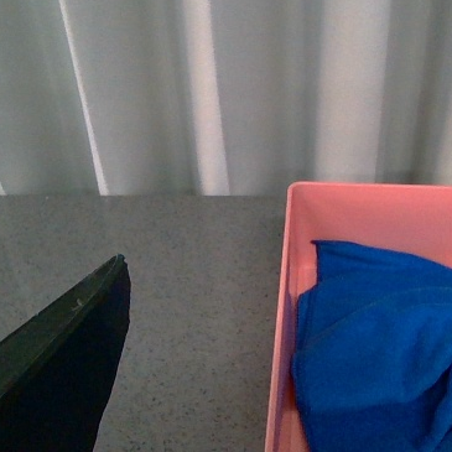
The forward distance from the fingertips along the tool axis to the blue towel at column 422, row 354 is 176 mm.
The left/right displacement of the blue towel at column 422, row 354 relative to the tool tip is 96 mm right.
